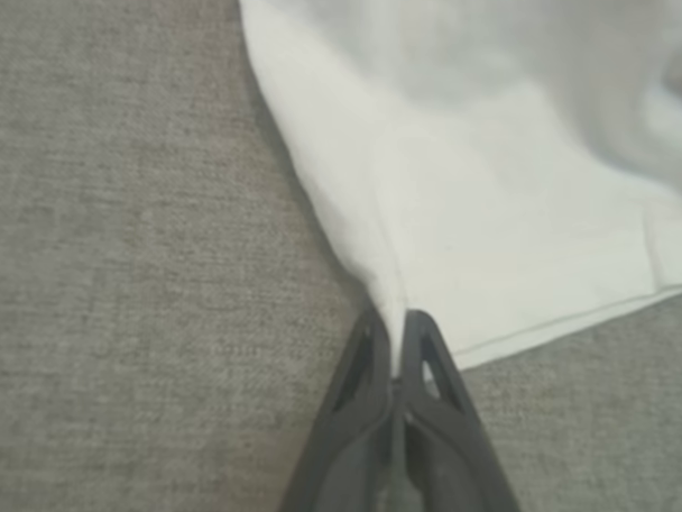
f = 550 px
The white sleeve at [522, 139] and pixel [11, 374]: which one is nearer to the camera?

pixel [11, 374]

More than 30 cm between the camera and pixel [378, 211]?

no

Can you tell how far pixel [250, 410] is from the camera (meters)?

0.092

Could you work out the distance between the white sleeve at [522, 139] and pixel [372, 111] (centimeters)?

3.4

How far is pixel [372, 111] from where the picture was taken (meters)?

0.121

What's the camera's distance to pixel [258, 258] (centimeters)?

10.4

